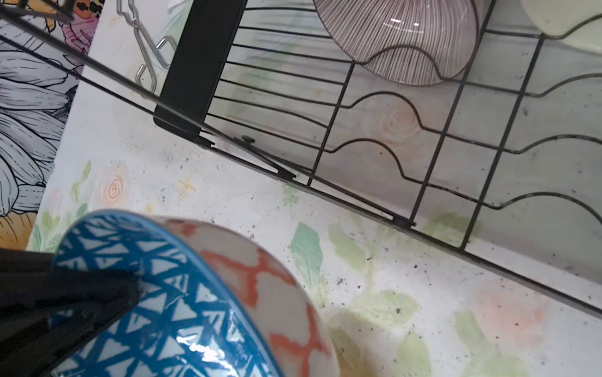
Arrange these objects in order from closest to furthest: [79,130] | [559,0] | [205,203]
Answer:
[559,0], [205,203], [79,130]

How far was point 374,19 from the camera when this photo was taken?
0.259 meters

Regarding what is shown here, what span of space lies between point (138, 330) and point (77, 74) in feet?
1.896

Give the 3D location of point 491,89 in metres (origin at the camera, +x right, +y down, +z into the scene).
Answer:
(0.135, -0.064, 0.232)

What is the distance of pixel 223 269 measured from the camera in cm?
7.8

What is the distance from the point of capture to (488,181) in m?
0.220

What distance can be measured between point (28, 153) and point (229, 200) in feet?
1.477

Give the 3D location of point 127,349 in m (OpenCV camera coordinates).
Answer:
(-0.072, 0.063, 0.139)

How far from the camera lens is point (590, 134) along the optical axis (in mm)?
197

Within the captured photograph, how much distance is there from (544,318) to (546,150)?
0.100 m

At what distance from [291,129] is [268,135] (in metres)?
0.028

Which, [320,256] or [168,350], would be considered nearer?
[168,350]

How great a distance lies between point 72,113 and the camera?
566 millimetres

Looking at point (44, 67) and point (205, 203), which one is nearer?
point (205, 203)

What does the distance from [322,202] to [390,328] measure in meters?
0.112

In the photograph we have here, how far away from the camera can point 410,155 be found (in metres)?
0.257

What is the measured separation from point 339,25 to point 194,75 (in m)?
0.155

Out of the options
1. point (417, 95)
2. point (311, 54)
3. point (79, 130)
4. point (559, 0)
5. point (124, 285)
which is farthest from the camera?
point (79, 130)

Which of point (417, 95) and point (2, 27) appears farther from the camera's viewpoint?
point (2, 27)

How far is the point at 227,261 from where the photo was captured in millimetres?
82

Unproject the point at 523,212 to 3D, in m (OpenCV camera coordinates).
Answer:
(0.147, 0.016, 0.208)

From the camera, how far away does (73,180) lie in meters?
0.523

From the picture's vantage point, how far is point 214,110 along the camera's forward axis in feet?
1.288
